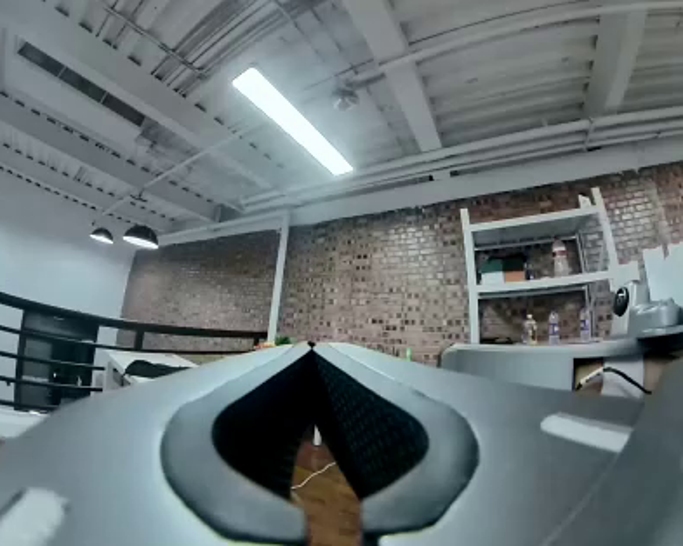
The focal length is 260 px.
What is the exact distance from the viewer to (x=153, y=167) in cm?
301.0

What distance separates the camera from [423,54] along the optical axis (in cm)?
112.5

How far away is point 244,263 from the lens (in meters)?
3.800

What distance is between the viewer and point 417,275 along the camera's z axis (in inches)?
101.43

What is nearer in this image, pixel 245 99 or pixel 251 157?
pixel 245 99

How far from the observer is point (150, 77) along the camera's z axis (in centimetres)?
146.6

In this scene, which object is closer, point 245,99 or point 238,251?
point 245,99

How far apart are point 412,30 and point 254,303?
11.421ft

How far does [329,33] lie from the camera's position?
1.322 m

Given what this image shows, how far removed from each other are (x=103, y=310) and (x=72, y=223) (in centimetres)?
195.6

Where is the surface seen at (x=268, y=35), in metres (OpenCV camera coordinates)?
(-0.479, -1.624, 1.302)

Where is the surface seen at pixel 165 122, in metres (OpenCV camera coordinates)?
(-1.546, -1.278, 1.748)

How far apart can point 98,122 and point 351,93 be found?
238.8cm

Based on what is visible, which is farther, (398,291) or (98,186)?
(98,186)

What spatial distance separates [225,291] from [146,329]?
1.950 metres

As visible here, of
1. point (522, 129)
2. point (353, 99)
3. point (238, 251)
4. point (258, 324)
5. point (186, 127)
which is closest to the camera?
point (353, 99)

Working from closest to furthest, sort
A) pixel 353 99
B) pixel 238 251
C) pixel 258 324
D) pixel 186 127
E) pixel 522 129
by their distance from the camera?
1. pixel 353 99
2. pixel 186 127
3. pixel 522 129
4. pixel 258 324
5. pixel 238 251

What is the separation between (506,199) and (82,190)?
21.368 feet

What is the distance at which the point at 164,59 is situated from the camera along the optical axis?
1.369 metres

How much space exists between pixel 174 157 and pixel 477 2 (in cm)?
321.2

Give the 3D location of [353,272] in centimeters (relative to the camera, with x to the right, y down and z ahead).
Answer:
(13.5, -0.7, 291.0)

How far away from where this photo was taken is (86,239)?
156.14 inches

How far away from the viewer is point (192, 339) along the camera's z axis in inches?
158.73
